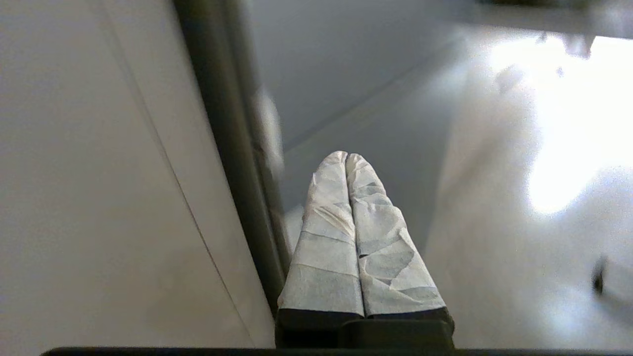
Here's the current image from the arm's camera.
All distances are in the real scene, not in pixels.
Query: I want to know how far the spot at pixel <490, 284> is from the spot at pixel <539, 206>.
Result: Roughly 448 millimeters
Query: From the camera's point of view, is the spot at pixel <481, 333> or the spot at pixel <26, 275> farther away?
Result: The spot at pixel <481, 333>
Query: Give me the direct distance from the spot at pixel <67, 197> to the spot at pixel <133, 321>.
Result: Roughly 227 millimeters
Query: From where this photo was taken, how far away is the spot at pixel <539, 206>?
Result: Roughly 1365 millimeters
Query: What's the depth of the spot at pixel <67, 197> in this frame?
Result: Roughly 341 millimeters
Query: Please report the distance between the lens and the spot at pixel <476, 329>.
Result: Roughly 1071 millimeters
